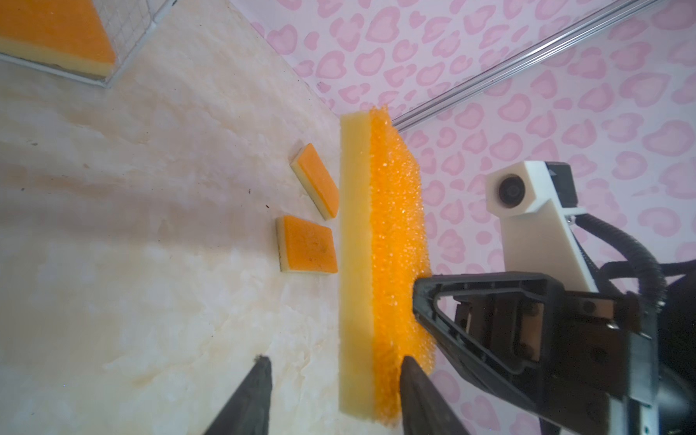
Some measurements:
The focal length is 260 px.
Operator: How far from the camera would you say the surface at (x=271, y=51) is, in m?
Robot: 0.477
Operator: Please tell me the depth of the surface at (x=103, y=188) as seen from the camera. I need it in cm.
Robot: 18.1
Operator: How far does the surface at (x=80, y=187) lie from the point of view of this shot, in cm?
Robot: 17.0
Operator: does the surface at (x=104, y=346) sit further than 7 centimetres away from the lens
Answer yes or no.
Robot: yes
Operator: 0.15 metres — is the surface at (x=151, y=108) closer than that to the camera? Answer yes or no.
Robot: no
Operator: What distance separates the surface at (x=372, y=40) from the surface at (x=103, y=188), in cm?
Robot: 55.9
